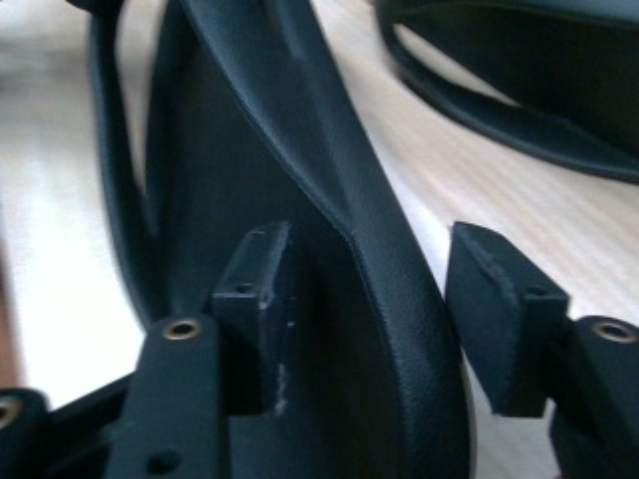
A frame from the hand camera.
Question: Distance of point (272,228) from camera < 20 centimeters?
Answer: yes

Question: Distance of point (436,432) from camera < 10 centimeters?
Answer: yes

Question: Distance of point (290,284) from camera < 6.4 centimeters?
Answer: no

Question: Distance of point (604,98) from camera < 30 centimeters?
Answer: yes

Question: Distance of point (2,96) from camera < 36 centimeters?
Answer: yes

